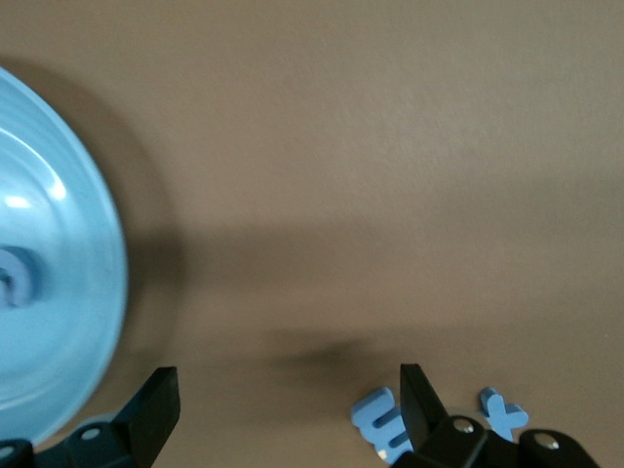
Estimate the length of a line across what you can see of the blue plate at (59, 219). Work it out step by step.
Real size ~ 13.4 cm
Edges: (63, 122), (63, 423)
Size in pixels = 423 - 122 = 301 px
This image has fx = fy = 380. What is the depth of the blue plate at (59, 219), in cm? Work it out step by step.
Depth = focal length * real size / size in pixels = 380 * 13.4 / 301 = 16.9 cm
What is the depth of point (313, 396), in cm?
19.8
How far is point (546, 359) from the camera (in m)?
0.192
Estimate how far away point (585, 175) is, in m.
0.181
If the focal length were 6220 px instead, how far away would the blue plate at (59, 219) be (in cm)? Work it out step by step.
Depth = focal length * real size / size in pixels = 6220 * 13.4 / 301 = 276.9 cm
